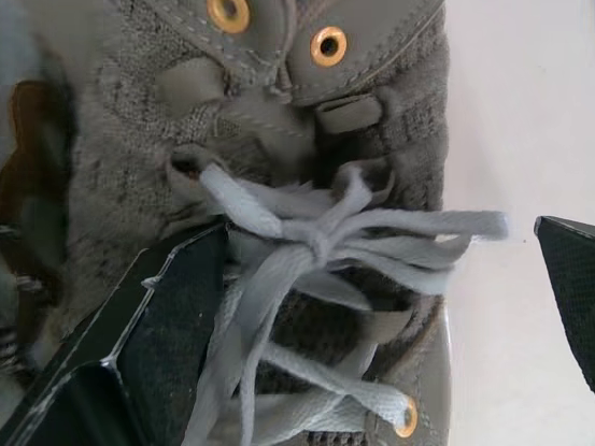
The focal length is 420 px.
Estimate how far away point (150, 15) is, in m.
0.08
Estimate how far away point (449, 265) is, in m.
0.09
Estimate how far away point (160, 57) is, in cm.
8.2
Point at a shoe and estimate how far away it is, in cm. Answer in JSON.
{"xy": [266, 94], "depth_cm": 9.3}
